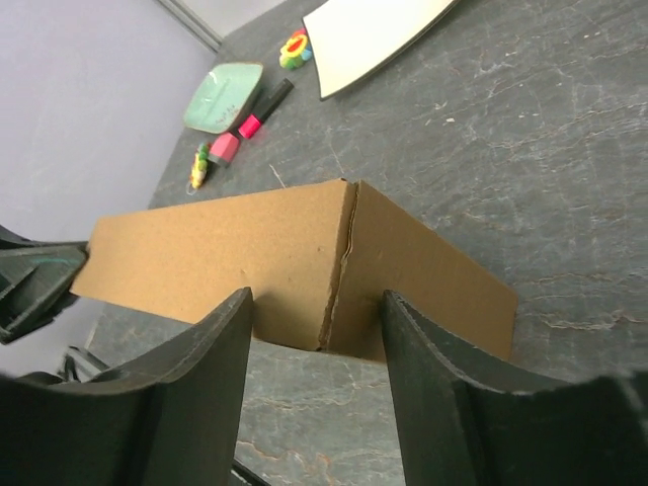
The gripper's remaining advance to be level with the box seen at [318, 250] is 0.7 cm.
